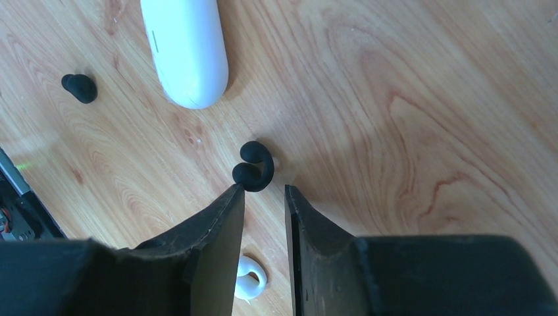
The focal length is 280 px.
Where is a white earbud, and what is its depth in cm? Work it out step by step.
Position in the image: (249, 288)
Opposite edges: (248, 300), (254, 260)
Apparent size = √((254 − 248)² + (300 − 260)²) = 40 px
Real size ≈ 2.6 cm
Depth = focal length × real size / apparent size = 280 × 2.6 / 40 = 18.2 cm
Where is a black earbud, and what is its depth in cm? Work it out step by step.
Position in the image: (254, 179)
Opposite edges: (246, 190), (263, 145)
Apparent size = √((263 − 246)² + (190 − 145)²) = 48 px
Real size ≈ 2.5 cm
Depth = focal length × real size / apparent size = 280 × 2.5 / 48 = 14.6 cm
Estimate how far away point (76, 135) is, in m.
0.25
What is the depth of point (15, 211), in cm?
36.6
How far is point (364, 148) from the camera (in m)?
0.12
